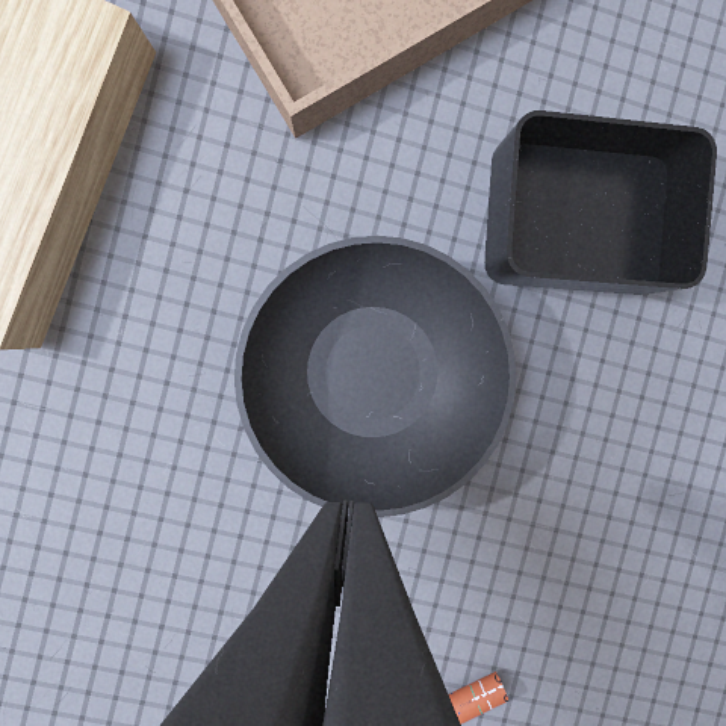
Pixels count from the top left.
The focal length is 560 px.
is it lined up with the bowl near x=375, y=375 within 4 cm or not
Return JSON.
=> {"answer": true}
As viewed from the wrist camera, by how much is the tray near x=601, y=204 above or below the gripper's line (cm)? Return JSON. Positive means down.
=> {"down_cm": -6.0}
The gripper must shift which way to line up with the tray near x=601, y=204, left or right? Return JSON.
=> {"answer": "right"}
